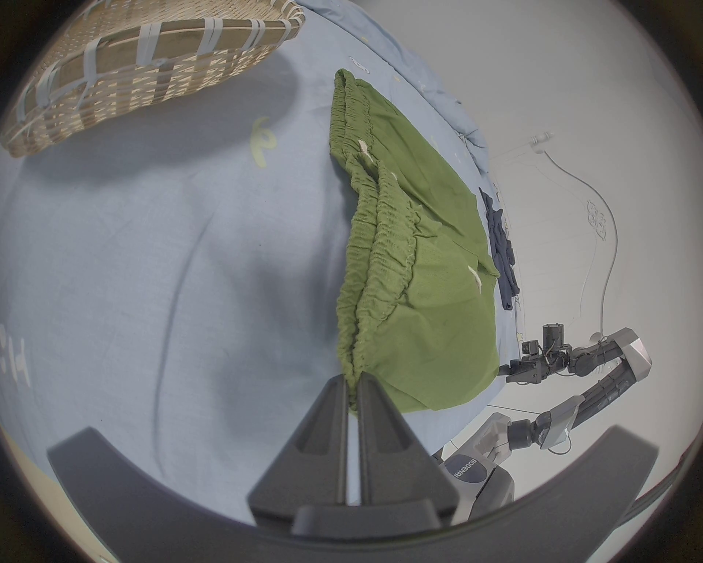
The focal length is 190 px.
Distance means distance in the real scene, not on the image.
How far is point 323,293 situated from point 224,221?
0.251 ft

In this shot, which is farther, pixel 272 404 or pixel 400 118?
pixel 400 118

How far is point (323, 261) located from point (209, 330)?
0.08 meters

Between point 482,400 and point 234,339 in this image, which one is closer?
point 234,339

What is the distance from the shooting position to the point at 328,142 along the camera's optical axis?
15.2 cm

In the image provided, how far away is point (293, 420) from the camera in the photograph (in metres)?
0.10

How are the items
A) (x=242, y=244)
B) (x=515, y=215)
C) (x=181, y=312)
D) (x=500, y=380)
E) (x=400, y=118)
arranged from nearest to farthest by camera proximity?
1. (x=181, y=312)
2. (x=242, y=244)
3. (x=400, y=118)
4. (x=500, y=380)
5. (x=515, y=215)

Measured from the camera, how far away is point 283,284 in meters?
0.11

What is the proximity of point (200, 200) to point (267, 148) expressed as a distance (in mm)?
64

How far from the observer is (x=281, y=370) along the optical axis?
10.0 cm

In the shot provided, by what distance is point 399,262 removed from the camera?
10.0cm

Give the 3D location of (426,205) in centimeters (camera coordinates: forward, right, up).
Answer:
(20.8, 8.9, 9.1)

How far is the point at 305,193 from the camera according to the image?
0.13 metres

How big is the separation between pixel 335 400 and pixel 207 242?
0.10 metres

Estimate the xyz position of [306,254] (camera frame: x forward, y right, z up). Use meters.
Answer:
(0.123, -0.030, 0.018)

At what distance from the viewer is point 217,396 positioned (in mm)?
76

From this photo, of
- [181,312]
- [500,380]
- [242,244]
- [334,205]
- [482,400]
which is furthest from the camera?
[500,380]

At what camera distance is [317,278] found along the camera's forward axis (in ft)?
0.41

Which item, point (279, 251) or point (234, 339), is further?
point (279, 251)

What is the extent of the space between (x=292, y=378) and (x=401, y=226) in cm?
11.1

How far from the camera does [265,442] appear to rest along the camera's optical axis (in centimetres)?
8.4

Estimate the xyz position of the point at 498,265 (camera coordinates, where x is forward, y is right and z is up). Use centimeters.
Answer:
(51.9, 47.8, 5.1)

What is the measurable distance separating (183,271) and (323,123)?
17.7 cm
